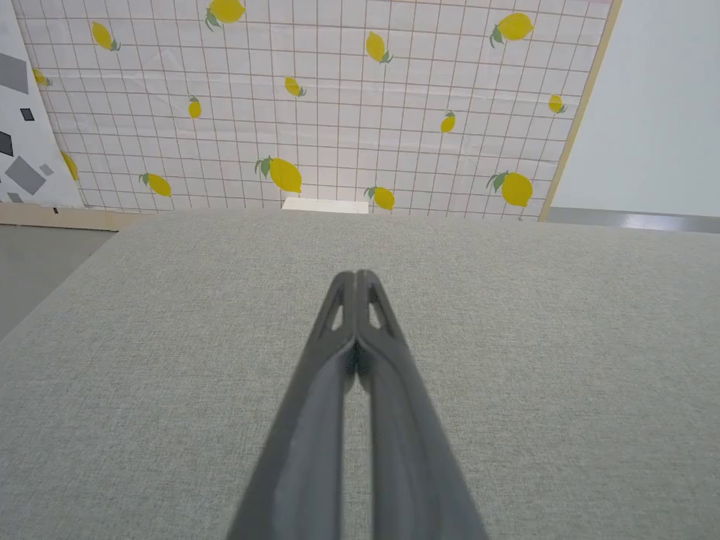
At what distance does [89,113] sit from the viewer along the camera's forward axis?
845 mm

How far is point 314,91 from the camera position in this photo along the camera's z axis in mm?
824

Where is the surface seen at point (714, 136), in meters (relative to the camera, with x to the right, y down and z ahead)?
(1.025, -0.387, 1.057)

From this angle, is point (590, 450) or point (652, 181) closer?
point (590, 450)

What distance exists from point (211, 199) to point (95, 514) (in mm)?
900

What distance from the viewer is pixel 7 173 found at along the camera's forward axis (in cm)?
93.6

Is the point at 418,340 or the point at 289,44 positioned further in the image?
the point at 289,44

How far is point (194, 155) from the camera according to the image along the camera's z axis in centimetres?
91.3

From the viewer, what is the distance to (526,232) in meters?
0.429

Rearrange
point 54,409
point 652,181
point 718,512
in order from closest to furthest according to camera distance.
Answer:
point 718,512 < point 54,409 < point 652,181

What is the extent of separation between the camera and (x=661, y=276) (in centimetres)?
36.8

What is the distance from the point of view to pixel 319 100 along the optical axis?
83.4 centimetres

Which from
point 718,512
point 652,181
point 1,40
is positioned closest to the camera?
point 718,512

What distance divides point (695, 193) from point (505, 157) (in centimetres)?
73.1

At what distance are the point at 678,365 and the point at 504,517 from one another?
0.186m

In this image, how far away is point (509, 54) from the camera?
0.779m

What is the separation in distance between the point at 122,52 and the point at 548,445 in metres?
1.029

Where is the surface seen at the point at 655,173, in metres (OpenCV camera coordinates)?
(0.888, -0.290, 1.117)

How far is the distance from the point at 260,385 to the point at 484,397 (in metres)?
0.143

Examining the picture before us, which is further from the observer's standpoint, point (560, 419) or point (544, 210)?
point (544, 210)

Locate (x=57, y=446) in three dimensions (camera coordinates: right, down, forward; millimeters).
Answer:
(-177, 104, 204)

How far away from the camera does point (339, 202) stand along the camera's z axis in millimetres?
984

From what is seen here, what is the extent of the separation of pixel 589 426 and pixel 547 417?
0.024 m
